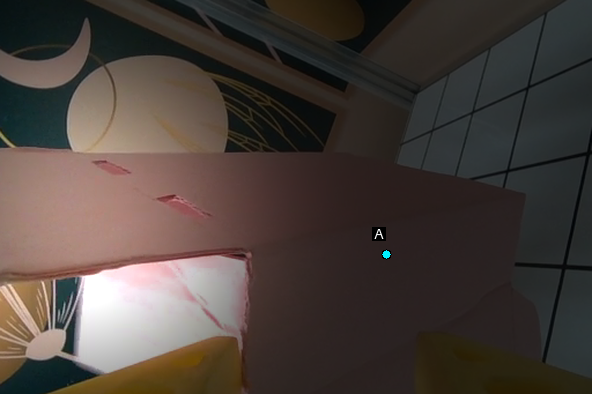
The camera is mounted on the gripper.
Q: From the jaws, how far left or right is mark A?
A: 1.7 centimetres to the right, roughly.
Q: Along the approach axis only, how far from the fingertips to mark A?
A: 3.6 centimetres along the approach axis.
